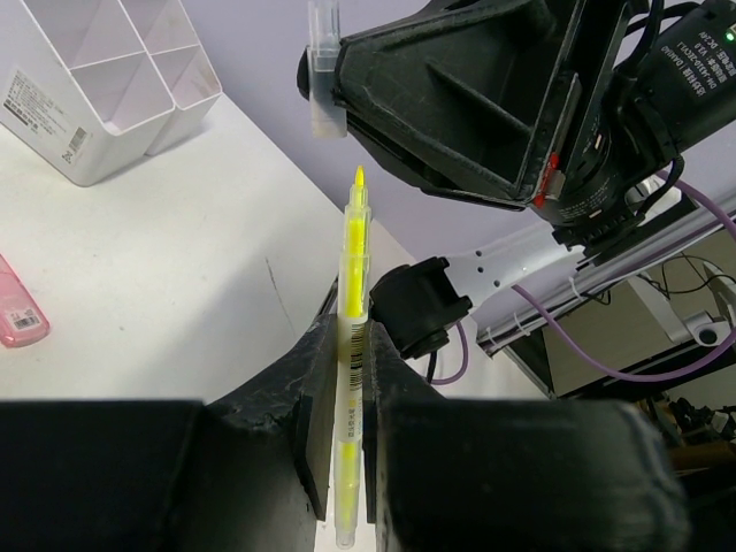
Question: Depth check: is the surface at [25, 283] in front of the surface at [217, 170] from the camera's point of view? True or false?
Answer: True

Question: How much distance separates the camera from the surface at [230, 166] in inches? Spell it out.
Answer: Twenty-two inches

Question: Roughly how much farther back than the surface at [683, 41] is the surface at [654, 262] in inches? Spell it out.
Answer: Seventeen inches

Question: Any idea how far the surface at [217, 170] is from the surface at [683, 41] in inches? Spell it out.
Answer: Eighteen inches

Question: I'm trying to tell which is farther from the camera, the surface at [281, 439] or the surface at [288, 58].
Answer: The surface at [288, 58]

